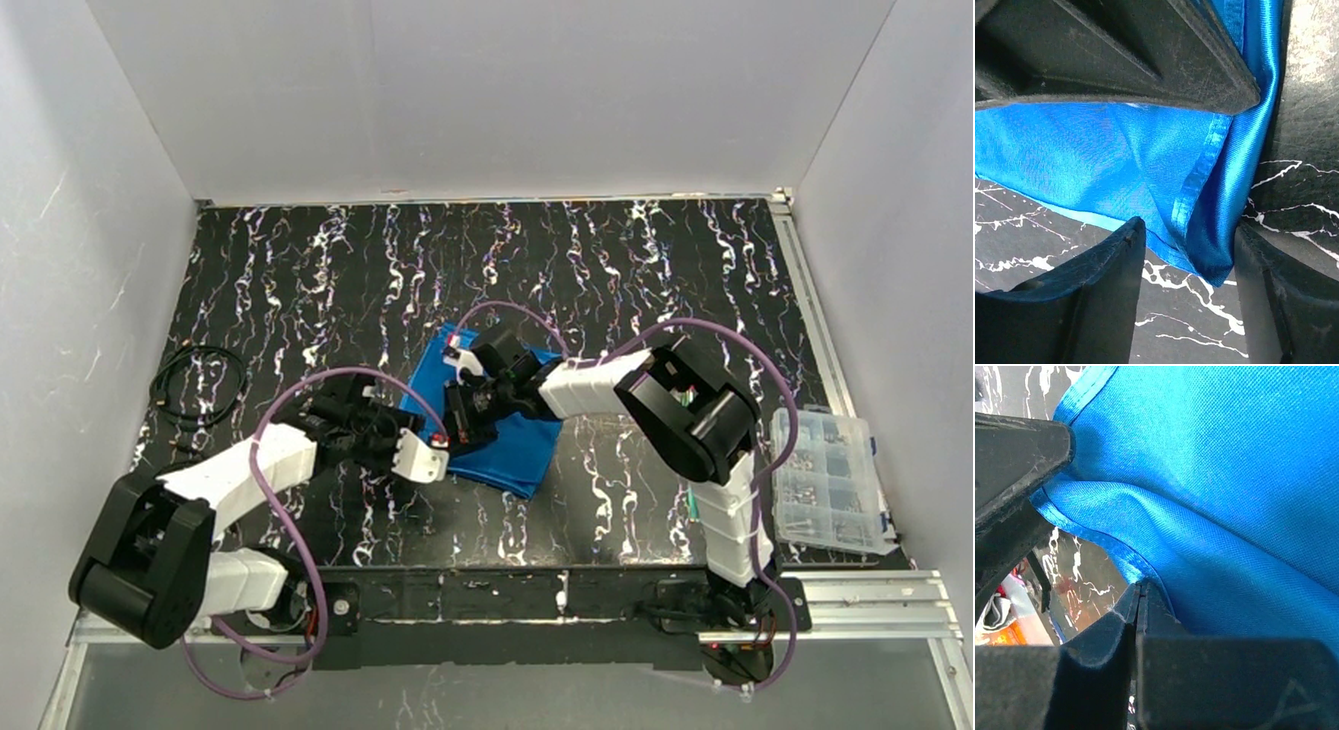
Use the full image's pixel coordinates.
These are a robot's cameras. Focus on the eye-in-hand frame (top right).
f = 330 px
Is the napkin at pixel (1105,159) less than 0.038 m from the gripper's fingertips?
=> No.
